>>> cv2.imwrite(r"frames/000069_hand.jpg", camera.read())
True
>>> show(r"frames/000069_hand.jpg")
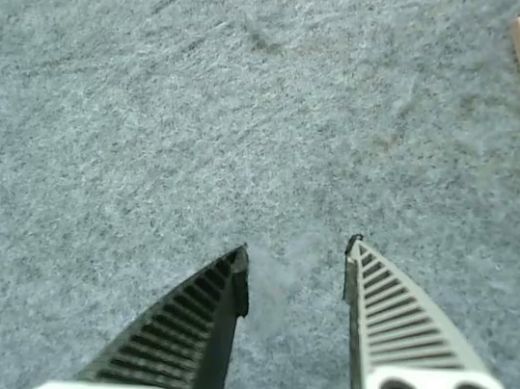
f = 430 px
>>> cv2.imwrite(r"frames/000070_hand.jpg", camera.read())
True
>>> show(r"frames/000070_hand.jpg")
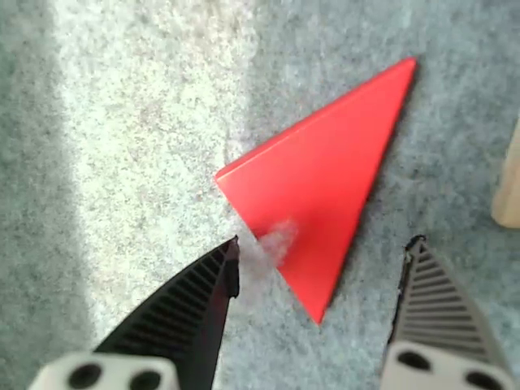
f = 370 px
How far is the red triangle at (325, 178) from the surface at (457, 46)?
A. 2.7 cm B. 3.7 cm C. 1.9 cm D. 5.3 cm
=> D
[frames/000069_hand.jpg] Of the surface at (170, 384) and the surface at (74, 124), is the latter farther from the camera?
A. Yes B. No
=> A
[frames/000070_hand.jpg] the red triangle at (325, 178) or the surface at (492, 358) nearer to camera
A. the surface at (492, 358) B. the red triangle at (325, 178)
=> A
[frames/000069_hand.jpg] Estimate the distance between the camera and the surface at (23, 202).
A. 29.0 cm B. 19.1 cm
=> B
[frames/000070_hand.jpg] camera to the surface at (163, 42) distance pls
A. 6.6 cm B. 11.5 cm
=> B
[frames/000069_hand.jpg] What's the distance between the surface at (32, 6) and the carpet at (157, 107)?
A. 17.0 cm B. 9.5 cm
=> B
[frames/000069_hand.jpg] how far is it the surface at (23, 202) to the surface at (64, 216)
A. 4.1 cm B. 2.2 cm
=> B
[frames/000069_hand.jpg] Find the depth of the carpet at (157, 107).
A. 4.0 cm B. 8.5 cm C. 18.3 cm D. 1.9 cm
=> C
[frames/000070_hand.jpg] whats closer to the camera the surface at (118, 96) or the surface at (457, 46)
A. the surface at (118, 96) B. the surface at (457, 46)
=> B
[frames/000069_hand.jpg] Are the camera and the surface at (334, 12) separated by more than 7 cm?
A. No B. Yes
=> B
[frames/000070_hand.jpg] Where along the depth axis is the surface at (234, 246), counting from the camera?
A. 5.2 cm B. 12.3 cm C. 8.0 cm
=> B
